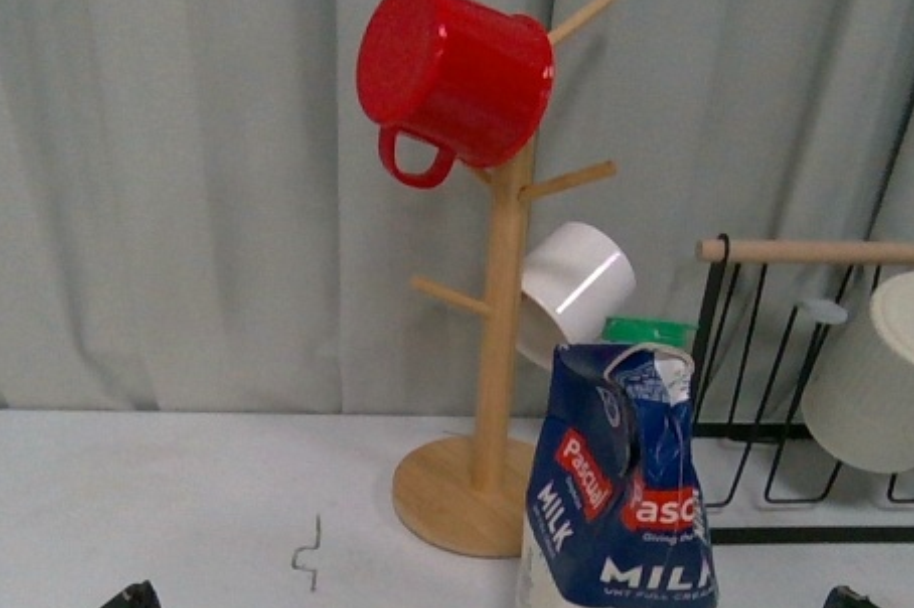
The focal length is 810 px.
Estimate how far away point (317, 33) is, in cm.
46.2
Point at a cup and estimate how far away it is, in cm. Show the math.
Position in the image: (453, 73)
Opposite edges: (358, 60), (536, 126)
Size in pixels = √((536 − 358)² + (126 − 60)²) = 190 px
Actual size ≈ 8.9 cm
Distance = focal length × actual size ÷ size in pixels = 810 × 8.9 ÷ 190 = 37.9 cm
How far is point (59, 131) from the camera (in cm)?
49.3
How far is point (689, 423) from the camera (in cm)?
27.8
